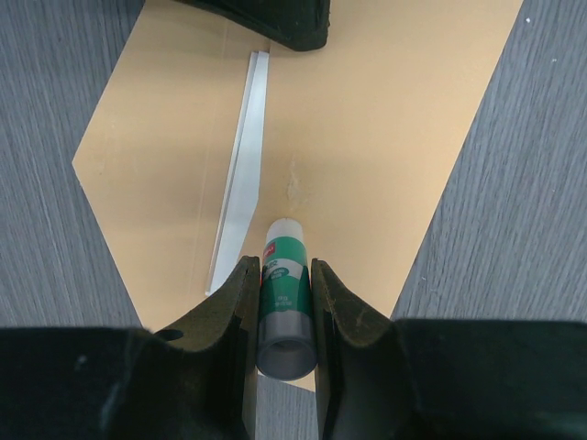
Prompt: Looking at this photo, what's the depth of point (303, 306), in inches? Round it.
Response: approximately 5 inches

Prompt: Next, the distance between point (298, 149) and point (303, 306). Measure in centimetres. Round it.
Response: approximately 7 centimetres

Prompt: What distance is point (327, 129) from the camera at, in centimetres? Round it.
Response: approximately 16 centimetres

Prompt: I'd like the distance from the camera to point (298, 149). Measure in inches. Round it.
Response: approximately 6 inches

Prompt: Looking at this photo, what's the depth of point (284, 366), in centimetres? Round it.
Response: approximately 11 centimetres

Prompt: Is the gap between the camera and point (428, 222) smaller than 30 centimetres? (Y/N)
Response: Y

